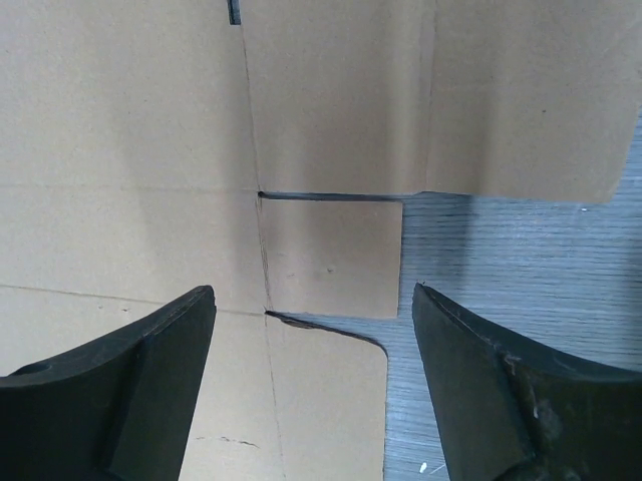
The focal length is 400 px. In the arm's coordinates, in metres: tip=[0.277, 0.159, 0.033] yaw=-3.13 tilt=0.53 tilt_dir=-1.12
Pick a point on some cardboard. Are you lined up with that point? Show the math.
Cardboard: at (333, 253)
Spot straight below the gripper: (323, 267)
Gap right in the image ≈ 0.004 m
Gap up in the image ≈ 0.007 m
Image right, in the arm's axes = (cos(yaw), sin(yaw)) = (cos(-3.13), sin(-3.13)) = (-1.000, -0.012)
Image up, in the arm's axes = (-sin(yaw), cos(yaw)) = (0.012, -1.000)
Move = gap right × image right + gap up × image up = 0.004 × (-1.000, -0.012) + 0.007 × (0.012, -1.000) = (-0.004, -0.007) m
Target = tip + move = (0.277, 0.159) + (-0.004, -0.007) = (0.273, 0.152) m
Distance to move = √((-0.004)² + (-0.007)²) = 0.008 m
Lined up (within 0.02 m)? 0.008 < 0.02, so yes
